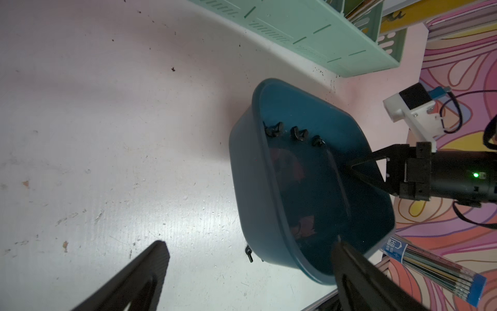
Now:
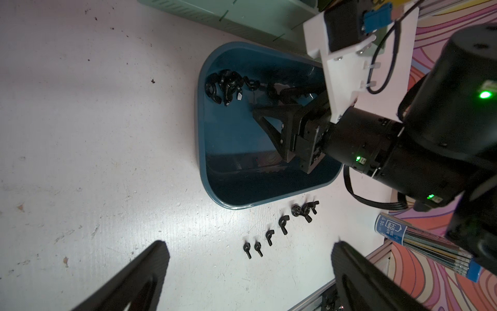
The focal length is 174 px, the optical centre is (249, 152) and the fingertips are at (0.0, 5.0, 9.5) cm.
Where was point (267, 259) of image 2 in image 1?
[267, 264]
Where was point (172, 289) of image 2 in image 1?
[170, 287]
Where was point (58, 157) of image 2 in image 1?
[71, 135]
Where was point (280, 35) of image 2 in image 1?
[301, 38]
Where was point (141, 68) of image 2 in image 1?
[162, 55]
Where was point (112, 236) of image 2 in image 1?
[116, 224]
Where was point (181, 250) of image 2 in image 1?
[183, 246]
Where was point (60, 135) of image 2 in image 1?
[75, 113]
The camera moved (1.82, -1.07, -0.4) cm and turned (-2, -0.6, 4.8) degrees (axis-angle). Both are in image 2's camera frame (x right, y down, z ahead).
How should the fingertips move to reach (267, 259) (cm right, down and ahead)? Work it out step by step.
Same point in image 1: (267, 264)
Lens distortion: small
With the camera's turn undone = (267, 264) rotated by (2, 0.6, -4.8) degrees = (277, 254)
Parallax in x = 277 - 267 = 10 px
Pixels from centre = 277 - 249 = 28 px
Depth = (focal length * move right - pixels from centre * move ahead) / parallax = (174 * 1.82 - 28 * (-0.4)) / 10 = (316.68 - (-11.2)) / 10 = 327.88 / 10 = 32.8 cm
Right of the camera ~ 3.4 cm
Down from the camera ~ 18.8 cm
Offset = (right, down, depth) - fingertips = (3.4, 18.8, 32.8) - (0.0, 5.0, 9.5) = (3.4, 13.8, 23.3) cm
Is that point where the fingertips would close? no
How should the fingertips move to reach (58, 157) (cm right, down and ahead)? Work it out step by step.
Same point in image 1: (71, 135)
Lens distortion: small
With the camera's turn undone = (71, 135) rotated by (2, 0.6, -4.8) degrees = (73, 144)
Parallax in x = 73 - 58 = 15 px
Pixels from centre = 73 - 249 = -176 px
Depth = (focal length * move right - pixels from centre * move ahead) / parallax = (174 * 1.82 - (-176) * (-0.4)) / 15 = (316.68 - 70.4) / 15 = 246.28 / 15 = 16.4 cm
Right of the camera = (x - centre x) * depth / focal length = (58 - 249) * 16.4 / 174 = -18.0 cm
Down from the camera = (y - centre y) * depth / focal length = (157 - 152) * 16.4 / 174 = 0.5 cm
Offset = (right, down, depth) - fingertips = (-18.0, 0.5, 16.4) - (0.0, 5.0, 9.5) = (-18.0, -4.5, 6.9) cm
Is that point where the fingertips would close? no
